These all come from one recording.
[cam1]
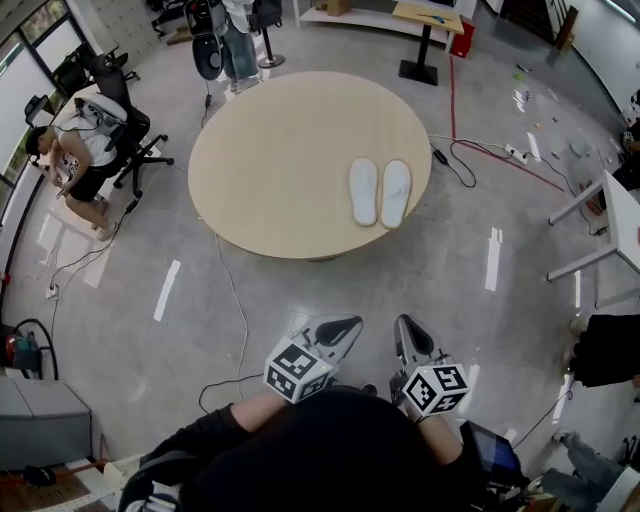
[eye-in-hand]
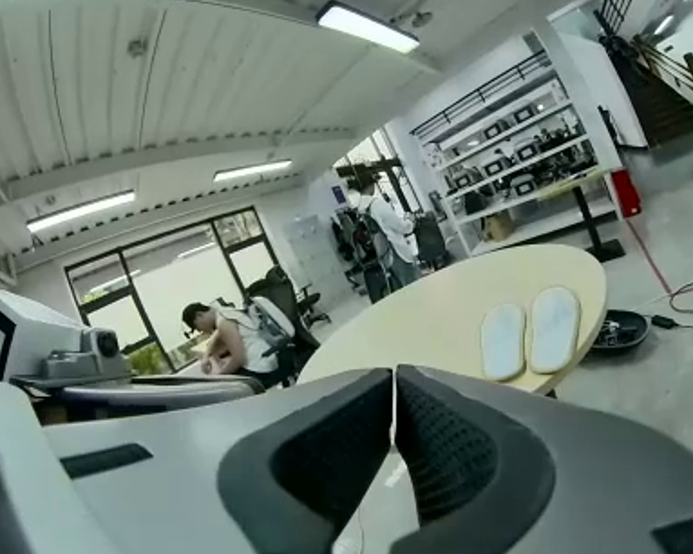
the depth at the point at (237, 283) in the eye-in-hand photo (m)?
5.19 metres, roughly.
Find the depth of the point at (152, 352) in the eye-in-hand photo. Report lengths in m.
Depth: 4.21 metres.
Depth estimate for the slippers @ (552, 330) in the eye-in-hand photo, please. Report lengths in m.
0.44 metres.
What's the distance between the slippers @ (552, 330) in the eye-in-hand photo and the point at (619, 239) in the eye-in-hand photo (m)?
Around 2.58 metres.
